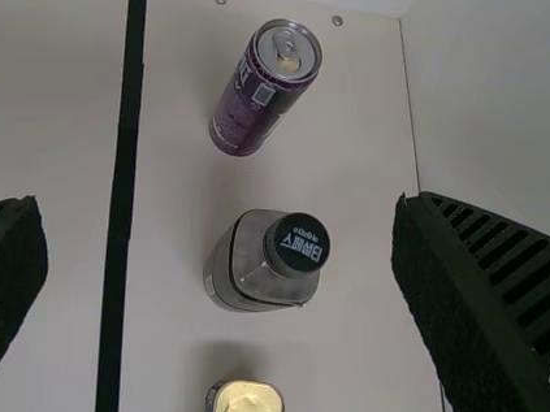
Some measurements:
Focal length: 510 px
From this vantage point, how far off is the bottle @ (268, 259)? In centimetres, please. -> 32.3 centimetres
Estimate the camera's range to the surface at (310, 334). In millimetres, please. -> 482 millimetres
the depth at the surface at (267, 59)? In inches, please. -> 14.6 inches
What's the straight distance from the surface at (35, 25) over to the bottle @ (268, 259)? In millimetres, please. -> 342 millimetres
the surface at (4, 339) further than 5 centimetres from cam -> yep
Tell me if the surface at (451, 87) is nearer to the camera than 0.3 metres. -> nope
